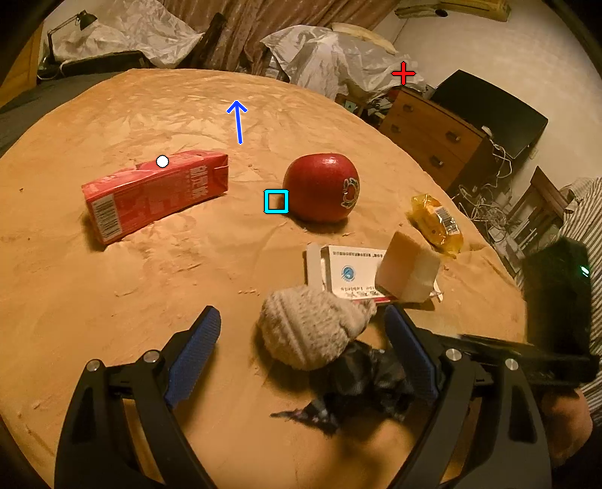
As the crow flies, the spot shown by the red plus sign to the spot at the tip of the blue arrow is 1.774 m.
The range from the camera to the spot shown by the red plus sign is 1.383 m.
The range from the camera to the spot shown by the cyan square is 0.222 m.
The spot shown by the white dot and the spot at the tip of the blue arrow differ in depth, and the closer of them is the spot shown by the white dot.
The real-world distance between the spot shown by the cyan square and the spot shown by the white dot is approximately 0.115 m.
